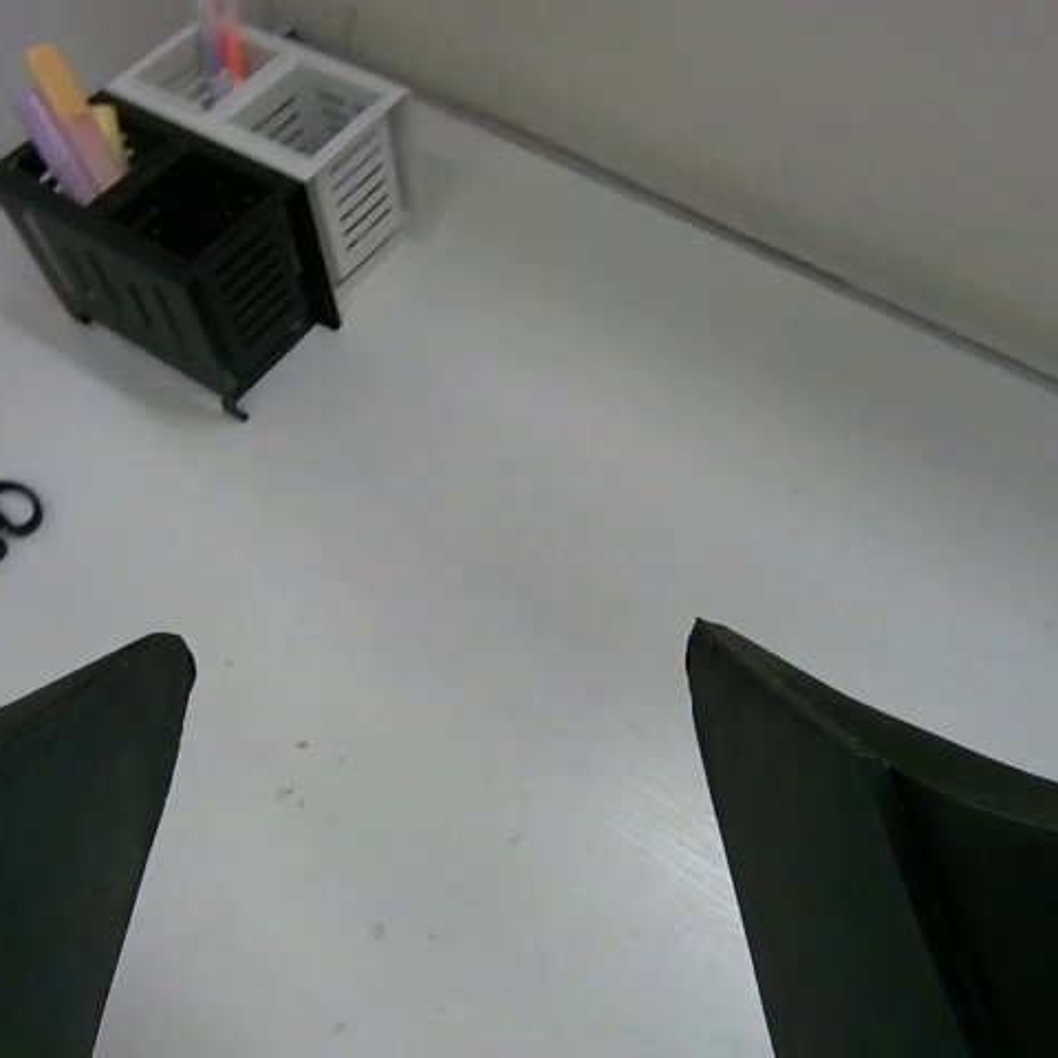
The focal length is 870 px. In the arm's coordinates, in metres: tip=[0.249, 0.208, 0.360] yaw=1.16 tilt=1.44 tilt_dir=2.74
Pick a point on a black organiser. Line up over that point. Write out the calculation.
Black organiser: at (170, 292)
Where the gripper would land: (491, 938)
Gap right in the image: about -0.179 m
Gap up in the image: about 0.332 m
Image right, in the arm's axes = (cos(yaw), sin(yaw)) = (cos(1.16), sin(1.16)) = (0.399, 0.917)
Image up, in the arm's axes = (-sin(yaw), cos(yaw)) = (-0.917, 0.399)
Move = gap right * image right + gap up * image up = -0.179 * (0.399, 0.917) + 0.332 * (-0.917, 0.399) = (-0.376, -0.032) m
Target = tip + move = (0.249, 0.208) + (-0.376, -0.032) = (-0.127, 0.176) m
Distance to move = sqrt((-0.376)^2 + (-0.032)^2) = 0.377 m
Lined up already (within 0.02 m)? 0.377 >= 0.02, so no
